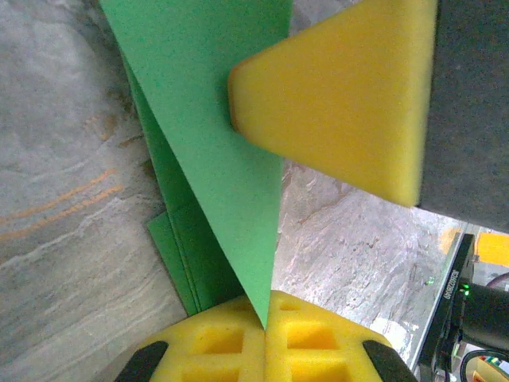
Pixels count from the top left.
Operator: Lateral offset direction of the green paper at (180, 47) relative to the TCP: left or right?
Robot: Left.
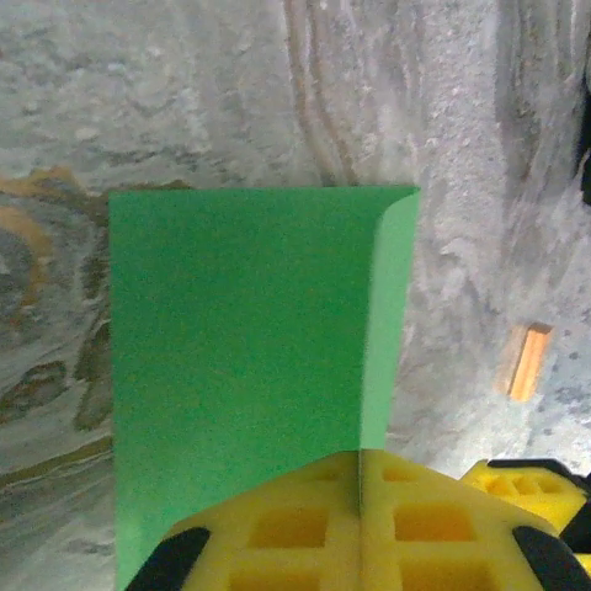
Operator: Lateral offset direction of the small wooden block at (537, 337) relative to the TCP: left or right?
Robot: Right.
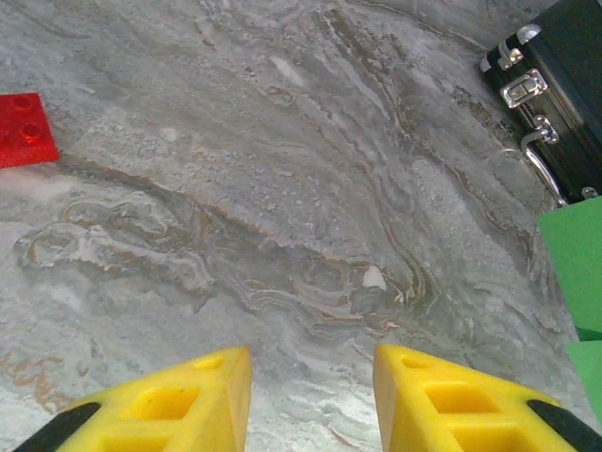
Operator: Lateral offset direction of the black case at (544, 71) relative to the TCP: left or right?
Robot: Right.
